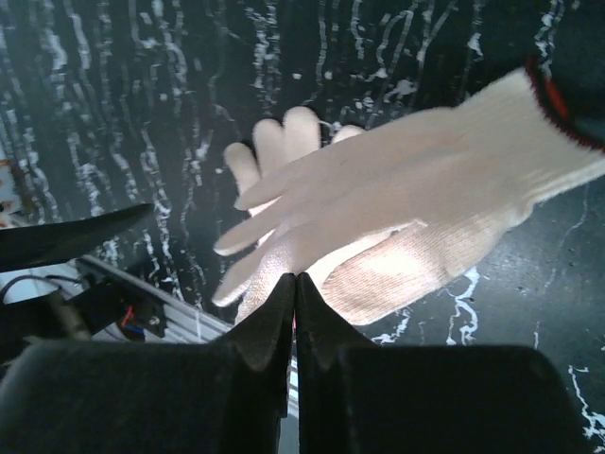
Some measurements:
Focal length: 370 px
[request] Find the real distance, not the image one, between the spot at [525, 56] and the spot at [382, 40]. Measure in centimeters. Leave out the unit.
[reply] 8.4
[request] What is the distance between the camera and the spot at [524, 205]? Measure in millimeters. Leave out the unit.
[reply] 191
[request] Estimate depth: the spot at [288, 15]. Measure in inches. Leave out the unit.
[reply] 10.4
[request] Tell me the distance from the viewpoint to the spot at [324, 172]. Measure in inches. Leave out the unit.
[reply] 8.4
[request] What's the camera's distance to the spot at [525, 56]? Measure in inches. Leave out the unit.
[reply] 8.0
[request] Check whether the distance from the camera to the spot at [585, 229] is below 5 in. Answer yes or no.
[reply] no
